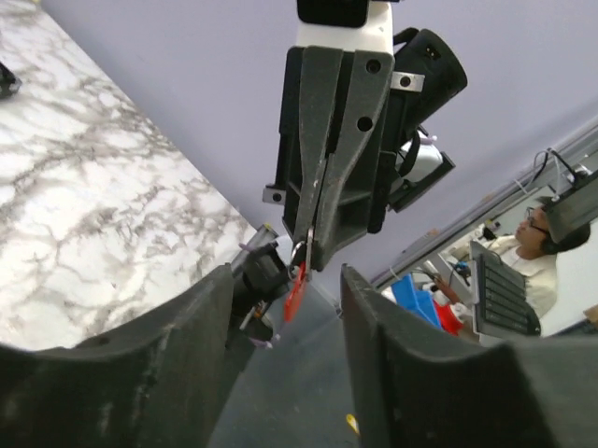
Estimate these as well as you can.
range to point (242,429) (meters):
0.528
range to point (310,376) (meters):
0.716
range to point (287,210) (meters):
0.220
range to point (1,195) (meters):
0.476
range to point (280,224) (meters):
0.940
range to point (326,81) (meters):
0.194
